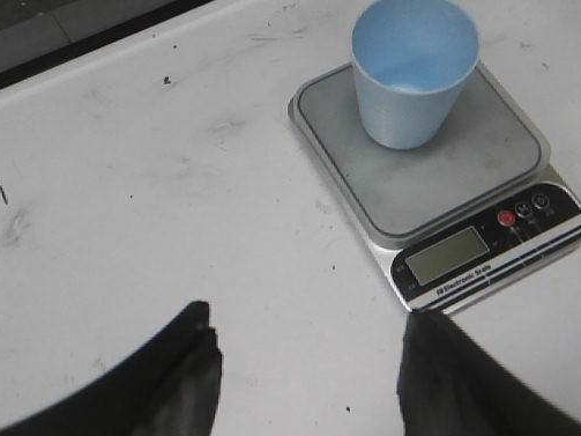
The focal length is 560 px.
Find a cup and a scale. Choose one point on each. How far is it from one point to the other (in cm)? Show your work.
Cup: pixel (415, 41), depth ≈ 36.6 cm
Scale: pixel (466, 212), depth ≈ 38.7 cm
Offset across the image ≈ 11.7 cm
Depth offset = 38.7 - 36.6 = 2.1 cm
Straight-line distance = √(offset across the image² + depth offset²) = √(11.7² + 2.1²) = 11.9 cm
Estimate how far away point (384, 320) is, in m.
0.39
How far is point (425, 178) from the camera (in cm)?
39.0
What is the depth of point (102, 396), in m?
0.08
